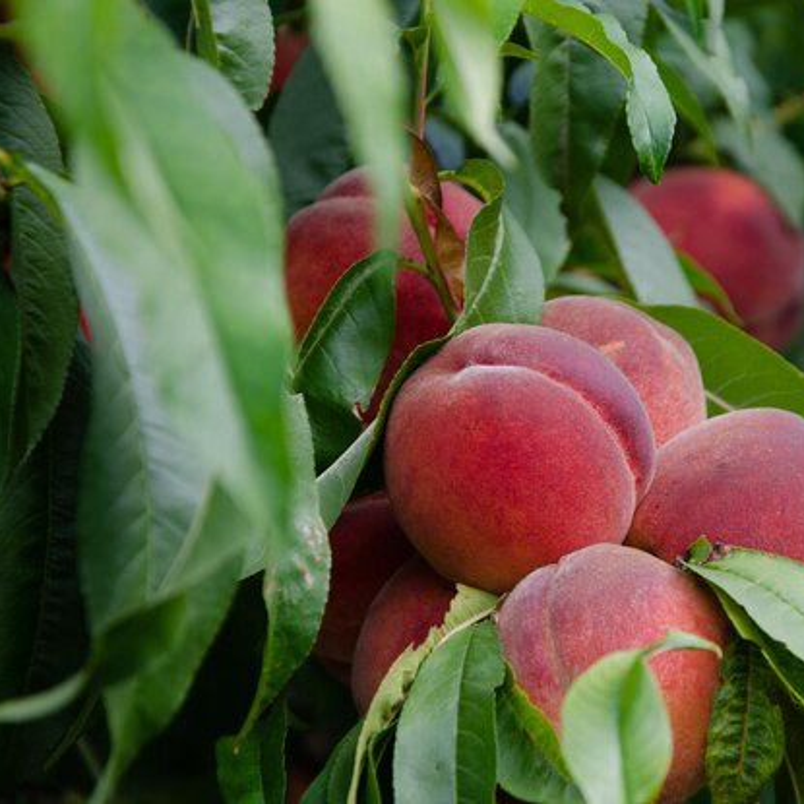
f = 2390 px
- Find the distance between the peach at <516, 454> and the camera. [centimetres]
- 57.7 centimetres
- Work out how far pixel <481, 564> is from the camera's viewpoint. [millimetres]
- 583 millimetres
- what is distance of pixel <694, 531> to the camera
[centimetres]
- 59.3 centimetres
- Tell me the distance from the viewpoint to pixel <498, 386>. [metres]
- 0.578 metres
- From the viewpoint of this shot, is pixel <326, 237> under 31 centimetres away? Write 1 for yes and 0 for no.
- 0
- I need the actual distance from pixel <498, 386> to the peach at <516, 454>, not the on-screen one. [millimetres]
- 17 millimetres
